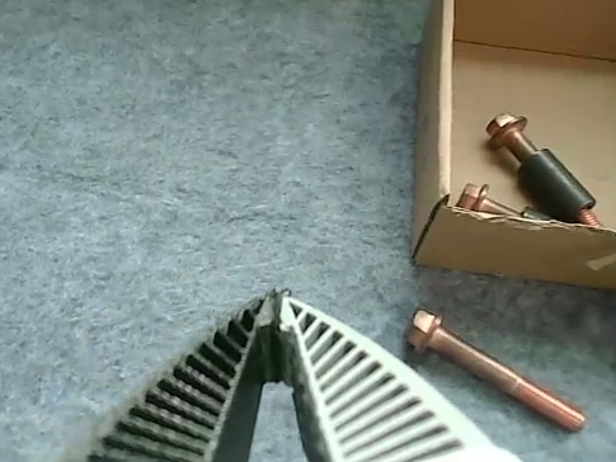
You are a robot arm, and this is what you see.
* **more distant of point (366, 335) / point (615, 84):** Point (615, 84).
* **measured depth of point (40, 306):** 23.8 centimetres.
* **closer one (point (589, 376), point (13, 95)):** Point (589, 376).
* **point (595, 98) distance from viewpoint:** 31.4 centimetres.
